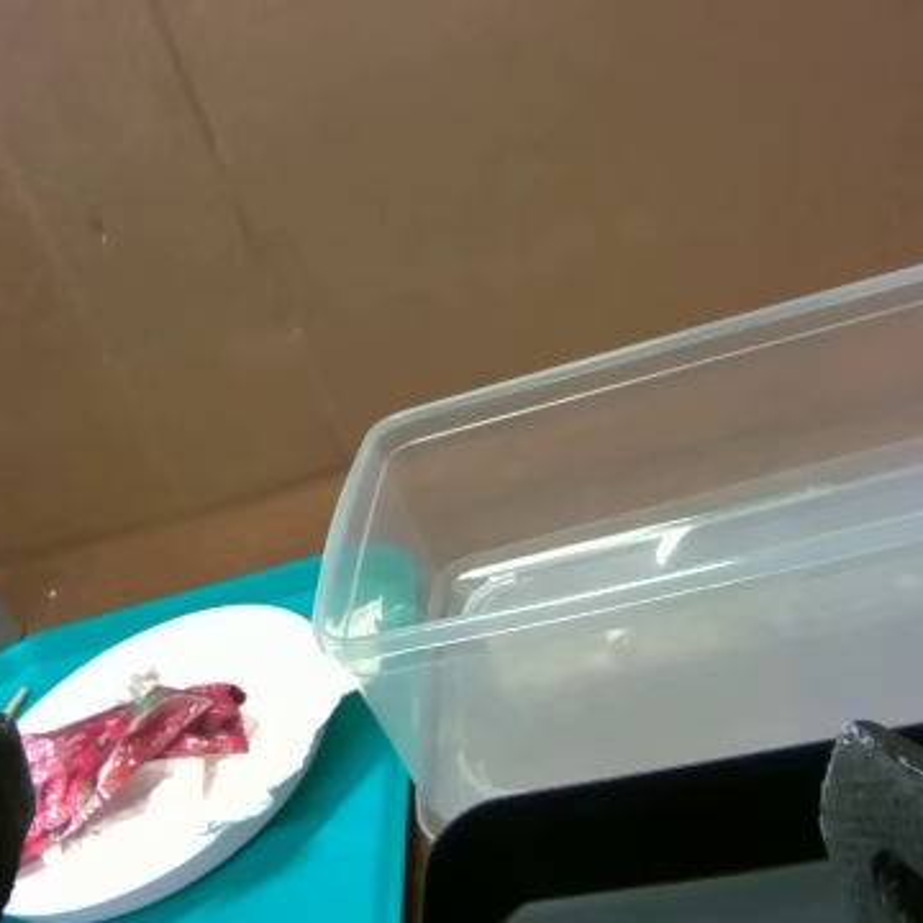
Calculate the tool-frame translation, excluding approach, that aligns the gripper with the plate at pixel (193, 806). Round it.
left 10 centimetres; down 21 centimetres

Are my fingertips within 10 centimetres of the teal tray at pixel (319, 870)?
no

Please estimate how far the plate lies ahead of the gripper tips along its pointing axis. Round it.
19 centimetres

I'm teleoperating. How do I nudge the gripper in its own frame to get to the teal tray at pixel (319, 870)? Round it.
left 4 centimetres; down 21 centimetres; forward 15 centimetres

